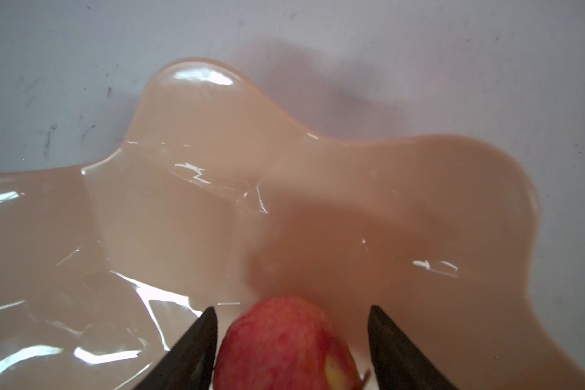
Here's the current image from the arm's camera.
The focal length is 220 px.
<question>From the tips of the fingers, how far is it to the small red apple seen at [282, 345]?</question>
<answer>About 23mm</answer>
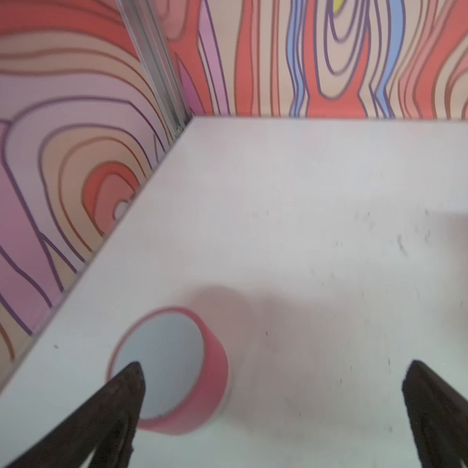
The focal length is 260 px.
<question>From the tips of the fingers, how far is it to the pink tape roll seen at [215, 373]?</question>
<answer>About 80mm</answer>
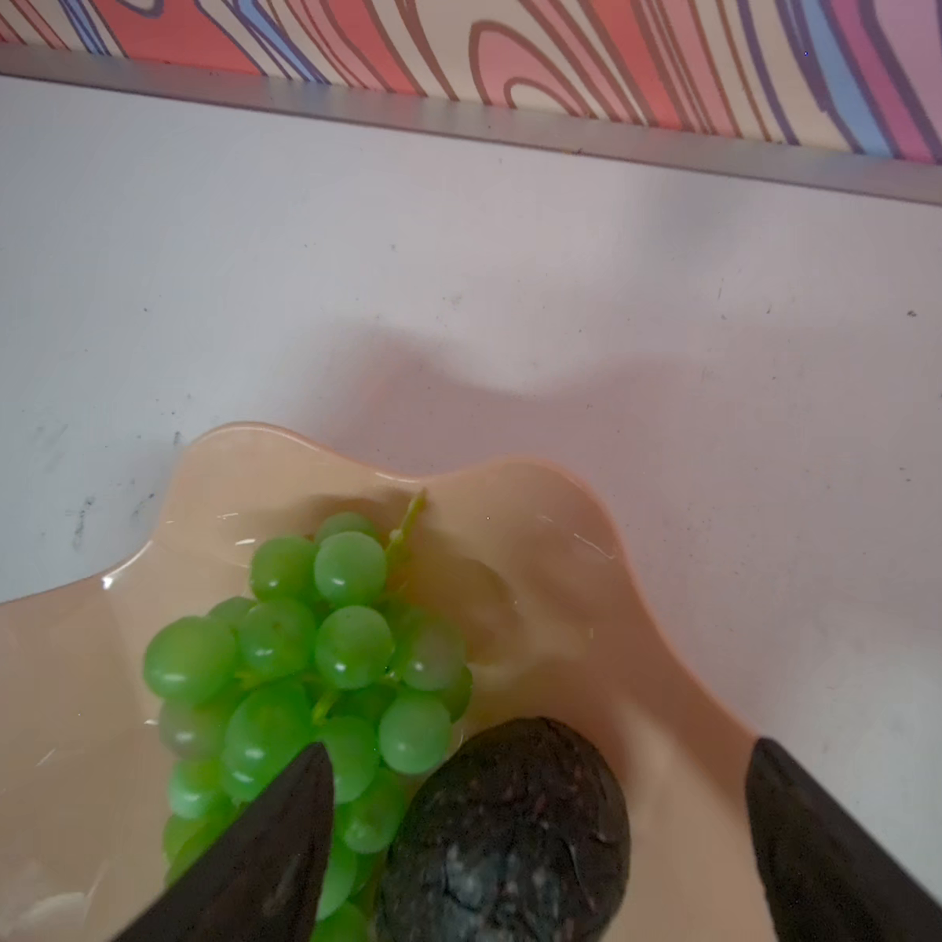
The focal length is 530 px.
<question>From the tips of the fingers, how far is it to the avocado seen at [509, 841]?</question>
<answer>About 38mm</answer>
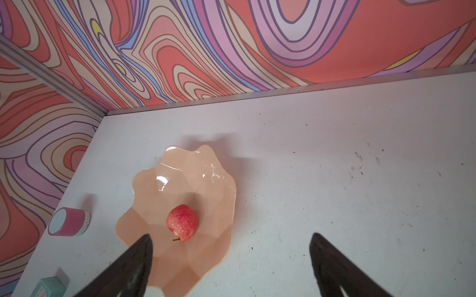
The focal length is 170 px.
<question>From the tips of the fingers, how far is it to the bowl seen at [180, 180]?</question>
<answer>About 312mm</answer>
